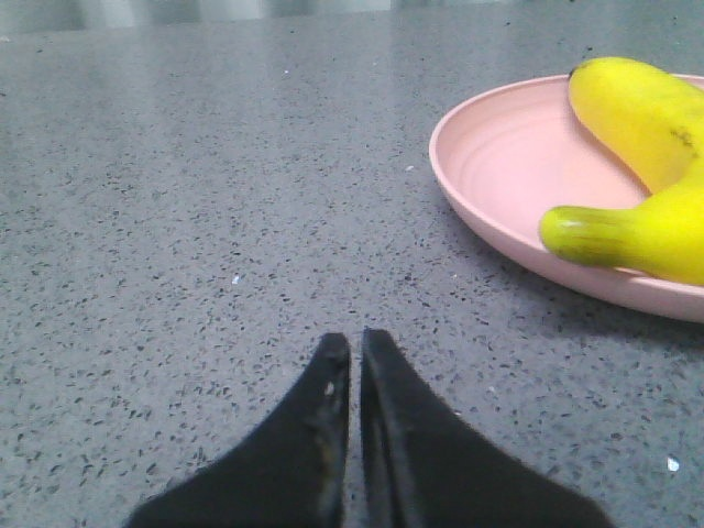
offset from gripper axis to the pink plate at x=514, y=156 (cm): right 9 and up 1
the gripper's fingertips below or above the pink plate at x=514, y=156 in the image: below
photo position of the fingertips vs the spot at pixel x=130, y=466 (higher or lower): higher
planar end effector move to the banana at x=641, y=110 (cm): right 13 and up 4
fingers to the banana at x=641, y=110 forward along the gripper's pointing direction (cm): 14
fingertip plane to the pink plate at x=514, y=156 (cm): 19
